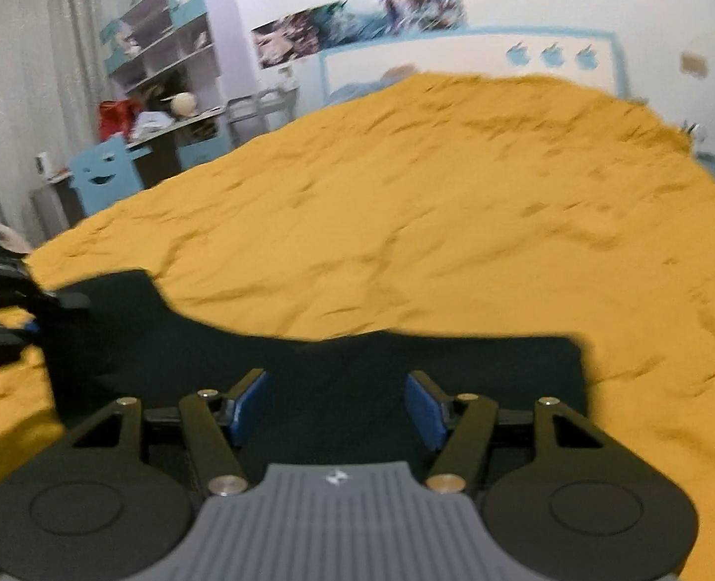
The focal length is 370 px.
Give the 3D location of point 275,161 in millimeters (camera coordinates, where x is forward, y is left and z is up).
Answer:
(992, 227, 362)

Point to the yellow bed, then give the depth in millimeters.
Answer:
(442, 214), 506 millimeters

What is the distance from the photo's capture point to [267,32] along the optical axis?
6.180 feet

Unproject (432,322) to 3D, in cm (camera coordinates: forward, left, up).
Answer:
(30.7, -6.2, -2.6)

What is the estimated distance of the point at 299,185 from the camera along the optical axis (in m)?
0.775

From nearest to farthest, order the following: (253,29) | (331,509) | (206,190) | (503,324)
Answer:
(331,509), (503,324), (206,190), (253,29)

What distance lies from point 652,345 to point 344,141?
1.043 m

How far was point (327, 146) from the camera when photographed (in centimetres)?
108.8

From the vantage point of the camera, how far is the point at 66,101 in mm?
2064

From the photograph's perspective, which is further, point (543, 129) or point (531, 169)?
point (543, 129)

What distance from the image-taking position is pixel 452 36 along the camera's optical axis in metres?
1.489

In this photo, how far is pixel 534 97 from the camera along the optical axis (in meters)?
1.076

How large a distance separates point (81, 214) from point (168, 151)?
0.729 m

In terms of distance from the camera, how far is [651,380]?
0.197m

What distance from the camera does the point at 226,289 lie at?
16.55 inches

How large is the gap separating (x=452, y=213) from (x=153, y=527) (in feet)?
1.666

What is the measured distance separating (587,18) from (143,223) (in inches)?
77.44

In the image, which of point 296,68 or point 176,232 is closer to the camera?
point 176,232

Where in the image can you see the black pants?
(323, 373)
